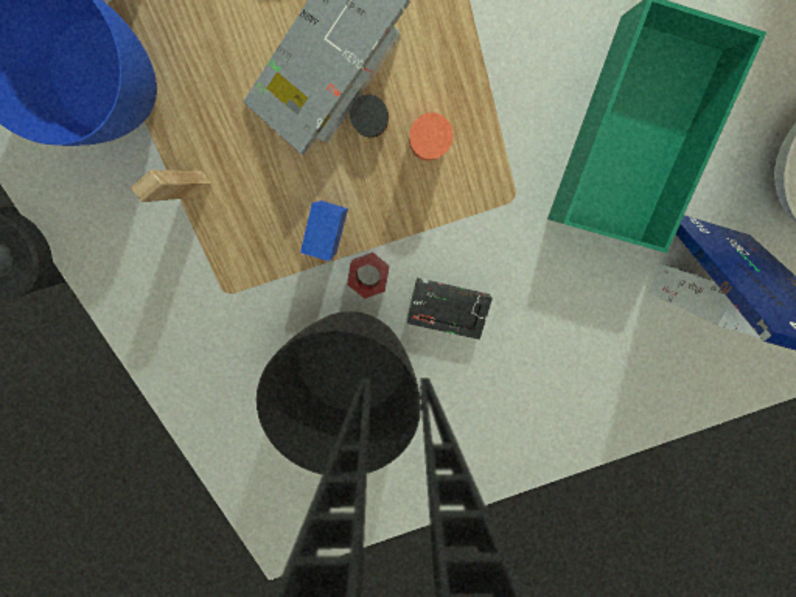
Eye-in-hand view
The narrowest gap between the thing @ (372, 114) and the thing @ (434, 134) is 2.2 cm.
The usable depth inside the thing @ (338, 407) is 9.3 cm.
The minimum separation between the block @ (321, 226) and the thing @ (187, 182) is 10.7 cm.
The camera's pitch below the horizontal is 74°.
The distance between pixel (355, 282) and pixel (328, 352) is 9.1 cm.
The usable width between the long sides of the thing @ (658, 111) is 9.2 cm.
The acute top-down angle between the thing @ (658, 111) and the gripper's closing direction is 74°.
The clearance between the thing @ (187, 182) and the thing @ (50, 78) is 4.8 cm.
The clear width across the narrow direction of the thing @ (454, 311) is 2.9 cm.
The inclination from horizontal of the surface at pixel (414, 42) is 0°.
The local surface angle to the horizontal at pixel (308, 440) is 83°.
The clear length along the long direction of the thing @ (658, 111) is 17.4 cm.
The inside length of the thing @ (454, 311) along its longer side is 6.0 cm.
